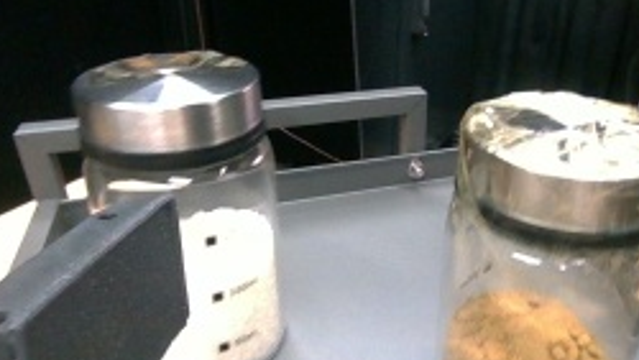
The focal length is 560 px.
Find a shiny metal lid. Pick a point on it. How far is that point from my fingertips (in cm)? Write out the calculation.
Where the fingertips would meet: pixel (444, 206), depth ≈ 11.2 cm
Shiny metal lid: pixel (162, 103), depth ≈ 14.4 cm
Forward = object depth - fingertip depth = 14.4 - 11.2 = 3.2 cm
Right of the fingertips ≈ -7.1 cm
Down from the fingertips ≈ -2.5 cm
Straight-line distance = √(forward² + right² + down²) = √(3.2² + (-7.1)² + (-2.5)²) = 8.2 cm
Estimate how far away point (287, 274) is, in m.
0.243
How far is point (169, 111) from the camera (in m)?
0.143
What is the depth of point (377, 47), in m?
1.301
